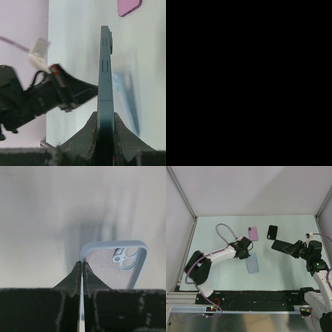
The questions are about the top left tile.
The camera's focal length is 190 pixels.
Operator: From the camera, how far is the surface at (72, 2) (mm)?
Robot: About 692 mm
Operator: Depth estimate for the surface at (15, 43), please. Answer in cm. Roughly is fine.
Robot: About 87 cm
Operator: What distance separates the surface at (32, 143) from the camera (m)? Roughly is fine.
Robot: About 0.89 m
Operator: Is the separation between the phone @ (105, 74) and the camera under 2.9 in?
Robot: No
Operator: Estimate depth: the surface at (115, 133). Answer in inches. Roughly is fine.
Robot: About 4 in
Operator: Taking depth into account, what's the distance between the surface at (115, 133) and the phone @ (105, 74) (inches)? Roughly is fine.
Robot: About 2 in
